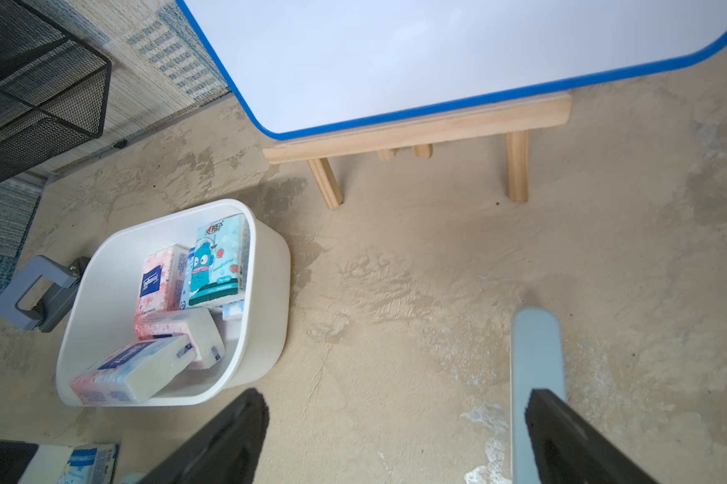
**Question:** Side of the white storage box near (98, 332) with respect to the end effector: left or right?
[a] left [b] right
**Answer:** [a]

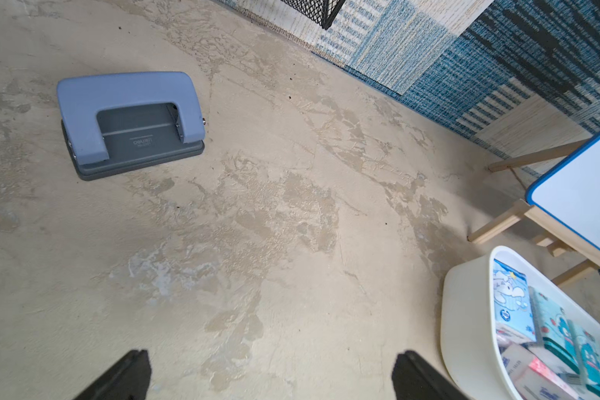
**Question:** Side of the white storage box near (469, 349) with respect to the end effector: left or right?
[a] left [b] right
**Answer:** [b]

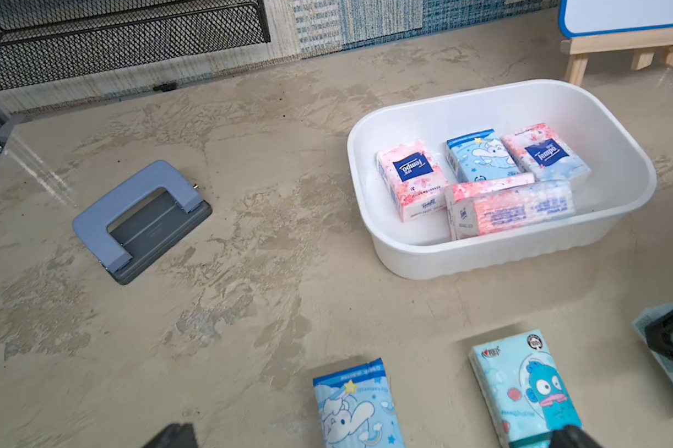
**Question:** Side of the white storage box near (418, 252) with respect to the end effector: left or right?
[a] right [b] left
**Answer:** [a]

